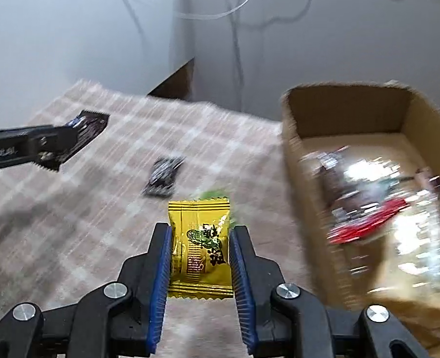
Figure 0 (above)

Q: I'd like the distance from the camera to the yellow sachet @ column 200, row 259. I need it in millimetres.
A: 117 millimetres.
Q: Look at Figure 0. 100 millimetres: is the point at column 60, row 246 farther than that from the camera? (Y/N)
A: Y.
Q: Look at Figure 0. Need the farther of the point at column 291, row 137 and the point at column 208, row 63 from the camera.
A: The point at column 208, row 63.
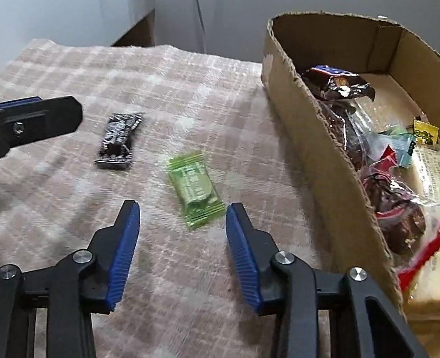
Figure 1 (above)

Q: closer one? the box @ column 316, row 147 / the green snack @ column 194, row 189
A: The box.
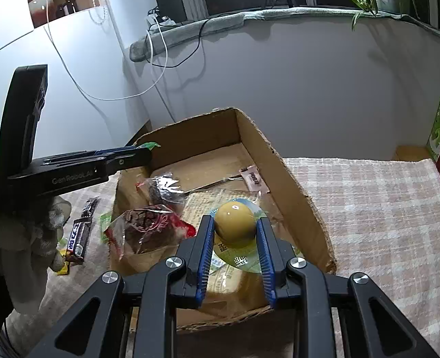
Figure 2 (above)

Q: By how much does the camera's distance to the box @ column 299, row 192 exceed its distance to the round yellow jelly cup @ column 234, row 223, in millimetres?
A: 48 millimetres.
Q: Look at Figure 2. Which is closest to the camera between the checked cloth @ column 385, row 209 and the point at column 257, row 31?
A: The checked cloth @ column 385, row 209.
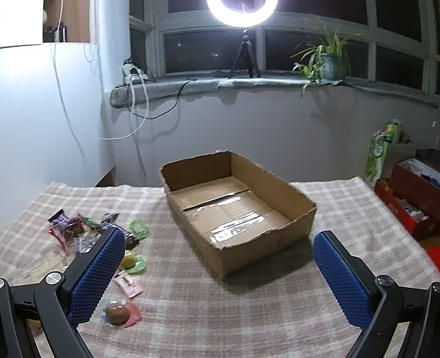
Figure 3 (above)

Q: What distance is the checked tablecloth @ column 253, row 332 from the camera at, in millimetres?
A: 203 millimetres.
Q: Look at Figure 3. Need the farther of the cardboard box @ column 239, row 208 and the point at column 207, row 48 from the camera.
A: The point at column 207, row 48.
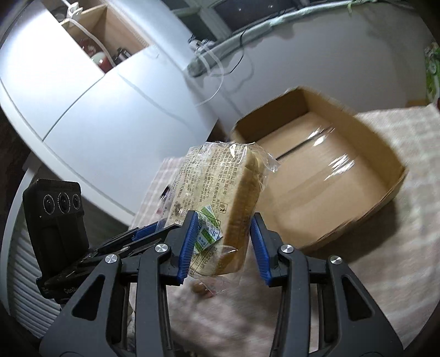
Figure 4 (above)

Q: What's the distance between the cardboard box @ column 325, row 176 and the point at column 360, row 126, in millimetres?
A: 87 millimetres.
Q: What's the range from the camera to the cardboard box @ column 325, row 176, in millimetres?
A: 206 millimetres.
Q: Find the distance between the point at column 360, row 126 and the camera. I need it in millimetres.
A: 152 millimetres.
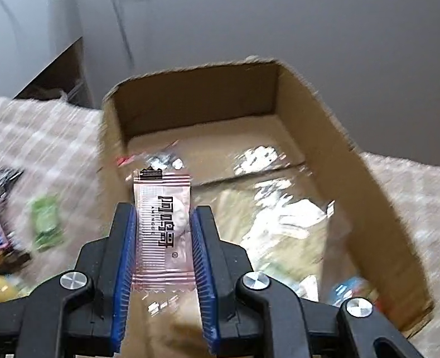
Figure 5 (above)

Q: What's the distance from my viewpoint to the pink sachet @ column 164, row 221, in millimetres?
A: 123 millimetres.
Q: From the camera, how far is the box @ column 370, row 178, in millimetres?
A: 218 millimetres.
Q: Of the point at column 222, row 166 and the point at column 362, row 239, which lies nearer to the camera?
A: The point at column 362, row 239.
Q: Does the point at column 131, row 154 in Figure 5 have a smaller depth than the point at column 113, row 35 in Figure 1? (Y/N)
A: Y.
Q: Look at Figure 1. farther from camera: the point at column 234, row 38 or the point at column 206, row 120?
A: The point at column 234, row 38.
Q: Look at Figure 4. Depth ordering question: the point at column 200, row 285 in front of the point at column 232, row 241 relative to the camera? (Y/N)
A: N.
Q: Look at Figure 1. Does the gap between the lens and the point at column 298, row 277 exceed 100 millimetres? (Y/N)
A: N.
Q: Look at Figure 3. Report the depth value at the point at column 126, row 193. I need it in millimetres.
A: 465 millimetres.
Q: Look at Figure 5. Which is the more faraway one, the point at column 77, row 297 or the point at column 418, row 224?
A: The point at column 418, row 224.
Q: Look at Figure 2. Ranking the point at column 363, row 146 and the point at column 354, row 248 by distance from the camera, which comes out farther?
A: The point at column 363, row 146.
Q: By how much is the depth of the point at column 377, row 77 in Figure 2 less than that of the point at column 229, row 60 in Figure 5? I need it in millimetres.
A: 271 millimetres.
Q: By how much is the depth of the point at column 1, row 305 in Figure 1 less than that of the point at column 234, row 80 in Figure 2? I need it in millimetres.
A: 549 millimetres.
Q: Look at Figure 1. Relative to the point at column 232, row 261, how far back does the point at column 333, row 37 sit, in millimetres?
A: 43 millimetres.
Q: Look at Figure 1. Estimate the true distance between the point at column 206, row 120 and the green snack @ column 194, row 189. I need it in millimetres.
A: 61 millimetres.
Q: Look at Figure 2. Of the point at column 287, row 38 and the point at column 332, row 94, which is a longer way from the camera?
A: The point at column 332, row 94.
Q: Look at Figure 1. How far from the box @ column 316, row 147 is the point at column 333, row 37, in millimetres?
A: 127 millimetres.
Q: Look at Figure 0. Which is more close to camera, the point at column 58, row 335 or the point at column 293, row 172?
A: The point at column 58, row 335.
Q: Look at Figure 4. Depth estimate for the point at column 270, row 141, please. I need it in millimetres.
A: 313 millimetres.
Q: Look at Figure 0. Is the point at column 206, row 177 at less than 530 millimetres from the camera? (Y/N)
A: Y.
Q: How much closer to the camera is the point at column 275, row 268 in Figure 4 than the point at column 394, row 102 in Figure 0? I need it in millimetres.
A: 221 millimetres.
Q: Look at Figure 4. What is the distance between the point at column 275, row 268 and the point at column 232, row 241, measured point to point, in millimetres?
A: 44 millimetres.
